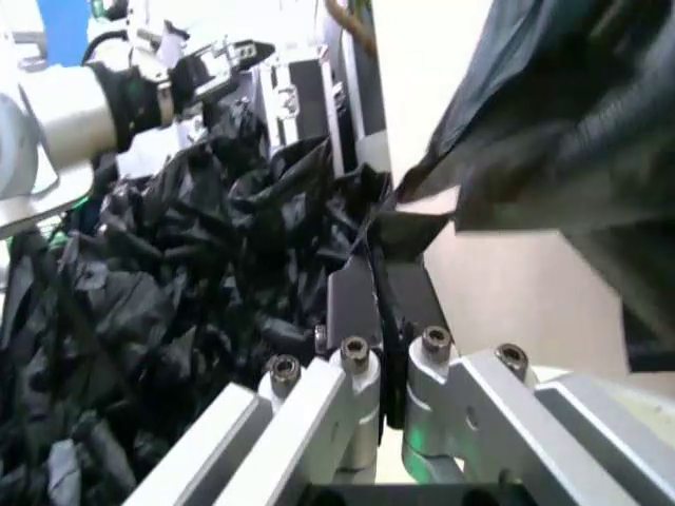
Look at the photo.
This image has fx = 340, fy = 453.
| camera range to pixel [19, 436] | 697 millimeters |
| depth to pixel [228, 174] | 1067 millimeters |
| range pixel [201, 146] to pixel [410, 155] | 597 millimeters |
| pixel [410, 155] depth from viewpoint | 692 millimeters |
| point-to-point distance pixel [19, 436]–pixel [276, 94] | 909 millimeters |
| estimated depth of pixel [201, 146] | 966 millimeters |
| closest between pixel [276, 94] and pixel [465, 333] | pixel [465, 333] |
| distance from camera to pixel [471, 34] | 516 millimeters |
